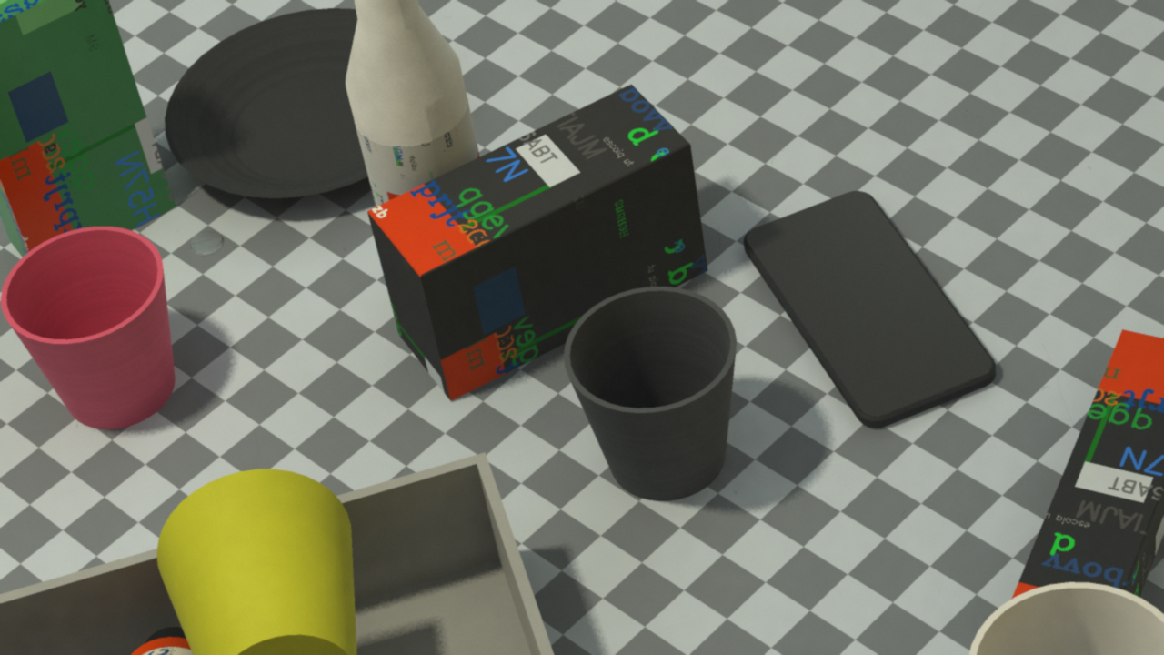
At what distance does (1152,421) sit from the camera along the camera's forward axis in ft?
4.31

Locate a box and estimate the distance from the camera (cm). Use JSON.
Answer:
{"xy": [538, 238], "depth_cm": 139.5}

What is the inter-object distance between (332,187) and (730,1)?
0.909 ft

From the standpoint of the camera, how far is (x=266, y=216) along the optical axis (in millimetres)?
1554

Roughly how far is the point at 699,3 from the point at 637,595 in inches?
17.64

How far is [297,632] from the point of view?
3.870 feet

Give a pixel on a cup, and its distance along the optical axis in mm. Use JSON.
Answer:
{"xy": [655, 370], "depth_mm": 1388}

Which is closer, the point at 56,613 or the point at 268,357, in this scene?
the point at 56,613

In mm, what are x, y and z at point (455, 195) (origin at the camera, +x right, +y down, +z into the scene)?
(-65, -68, 1406)

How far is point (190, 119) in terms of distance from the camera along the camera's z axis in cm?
159.5

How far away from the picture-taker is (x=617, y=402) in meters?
1.39

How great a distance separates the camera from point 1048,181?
4.890ft

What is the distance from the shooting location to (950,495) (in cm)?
134.6

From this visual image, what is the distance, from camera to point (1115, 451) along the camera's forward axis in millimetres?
1303

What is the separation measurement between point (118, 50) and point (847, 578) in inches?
19.43

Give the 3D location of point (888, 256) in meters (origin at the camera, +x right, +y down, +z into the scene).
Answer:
(0.163, -0.038, 1.455)

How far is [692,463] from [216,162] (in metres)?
0.39

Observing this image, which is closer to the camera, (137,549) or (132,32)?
(137,549)

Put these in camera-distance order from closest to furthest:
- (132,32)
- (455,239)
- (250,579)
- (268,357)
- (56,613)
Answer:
1. (250,579)
2. (56,613)
3. (455,239)
4. (268,357)
5. (132,32)
